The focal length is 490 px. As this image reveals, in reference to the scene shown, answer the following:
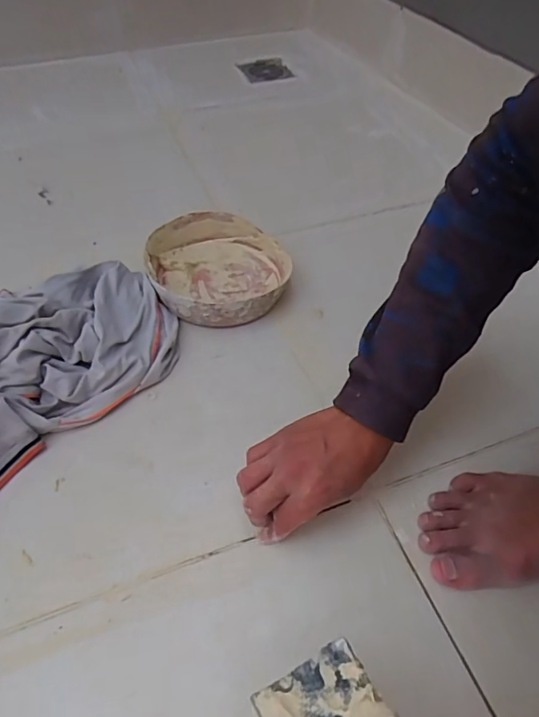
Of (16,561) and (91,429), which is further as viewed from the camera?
(91,429)

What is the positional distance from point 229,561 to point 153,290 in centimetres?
32.7

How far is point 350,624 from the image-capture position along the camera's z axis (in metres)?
0.417

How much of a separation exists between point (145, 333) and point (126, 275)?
3.47 inches

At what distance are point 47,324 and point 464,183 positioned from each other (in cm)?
41.4

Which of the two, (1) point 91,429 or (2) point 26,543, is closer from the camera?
(2) point 26,543

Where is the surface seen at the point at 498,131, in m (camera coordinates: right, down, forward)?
(0.167, -0.165, 0.364)

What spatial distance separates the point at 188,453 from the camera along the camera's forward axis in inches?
20.08

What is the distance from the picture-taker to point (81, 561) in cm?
43.5

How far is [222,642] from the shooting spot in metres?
0.404

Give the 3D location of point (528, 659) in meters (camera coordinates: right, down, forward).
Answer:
(0.215, 0.251, 0.407)

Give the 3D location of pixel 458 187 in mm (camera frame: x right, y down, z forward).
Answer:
(144, -131, 381)

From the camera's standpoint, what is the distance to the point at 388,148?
0.910m

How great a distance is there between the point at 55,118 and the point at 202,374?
66.8 centimetres

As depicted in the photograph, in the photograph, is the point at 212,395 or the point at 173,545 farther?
the point at 212,395

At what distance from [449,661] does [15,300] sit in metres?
0.548

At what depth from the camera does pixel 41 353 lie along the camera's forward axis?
0.504 metres

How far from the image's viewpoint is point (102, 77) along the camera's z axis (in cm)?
101.3

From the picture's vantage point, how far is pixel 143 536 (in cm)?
44.9

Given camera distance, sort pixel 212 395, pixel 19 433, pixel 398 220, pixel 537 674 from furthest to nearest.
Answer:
pixel 398 220 > pixel 212 395 > pixel 19 433 > pixel 537 674

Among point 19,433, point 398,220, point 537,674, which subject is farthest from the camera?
point 398,220

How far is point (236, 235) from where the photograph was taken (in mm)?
700

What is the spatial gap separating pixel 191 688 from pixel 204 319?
37.5 cm
